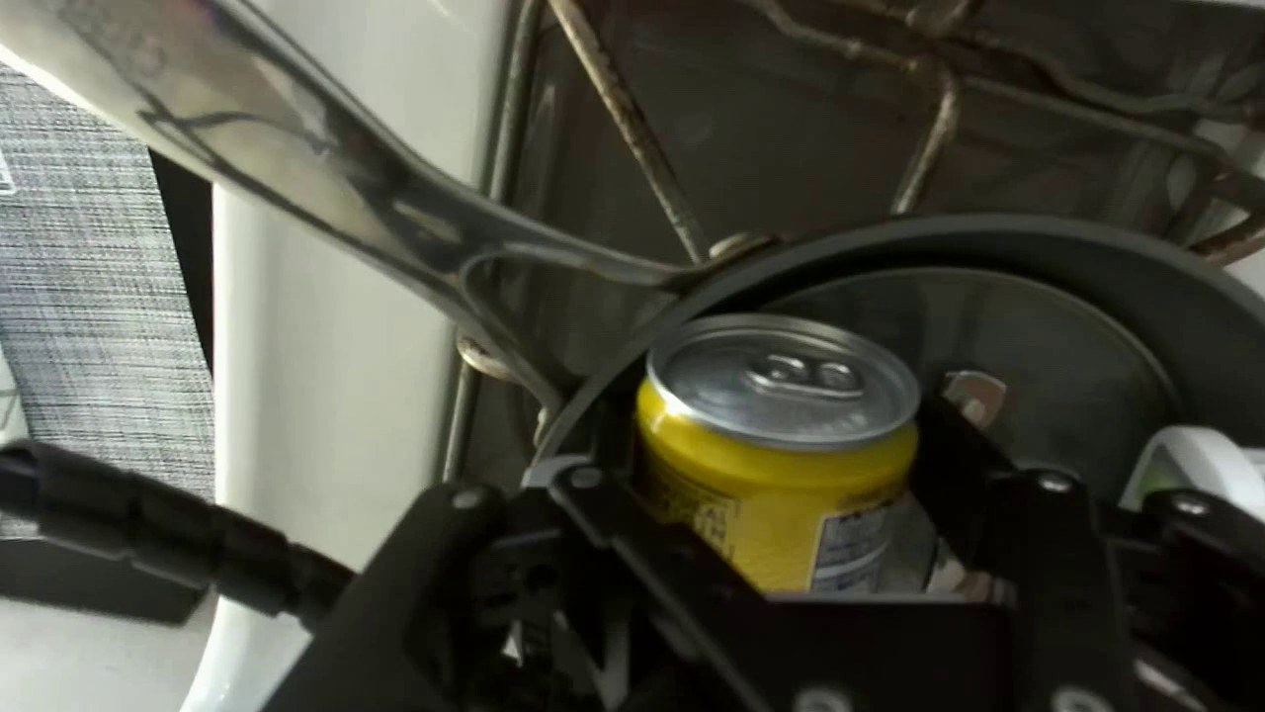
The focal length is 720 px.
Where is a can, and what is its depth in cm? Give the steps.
Position in the image: (770, 523)
Endpoints: (647, 471), (919, 442)
Size in the image = sqrt((919 - 647)^2 + (471 - 442)^2) = 274 px
True size: about 5.1 cm
Distance = focal length * true size / size in the image = 720 * 5.1 / 274 = 13.4 cm
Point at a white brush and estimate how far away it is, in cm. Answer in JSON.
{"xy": [1201, 461], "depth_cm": 16.4}
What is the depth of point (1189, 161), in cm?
21.8
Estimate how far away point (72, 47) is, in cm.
9.7
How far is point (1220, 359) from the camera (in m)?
0.16
